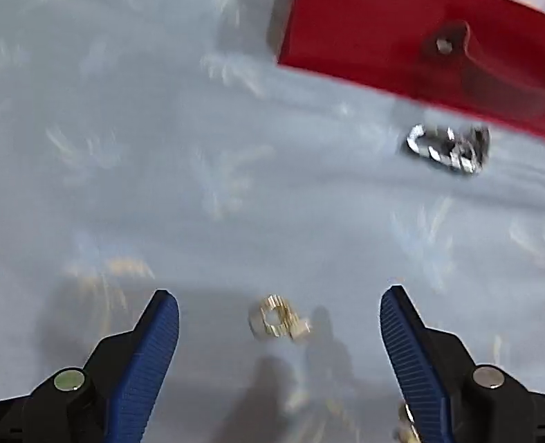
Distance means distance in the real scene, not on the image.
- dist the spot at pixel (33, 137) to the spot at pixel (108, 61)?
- 77 mm.
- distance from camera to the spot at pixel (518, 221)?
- 218 mm.
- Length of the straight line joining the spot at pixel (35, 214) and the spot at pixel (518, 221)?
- 259 mm.
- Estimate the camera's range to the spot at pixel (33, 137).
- 210 mm.
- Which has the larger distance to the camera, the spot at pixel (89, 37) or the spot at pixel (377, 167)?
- The spot at pixel (89, 37).
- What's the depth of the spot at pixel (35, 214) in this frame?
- 184 mm.
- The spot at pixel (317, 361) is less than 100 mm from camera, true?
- Nope.
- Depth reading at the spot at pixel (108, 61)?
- 252 mm.
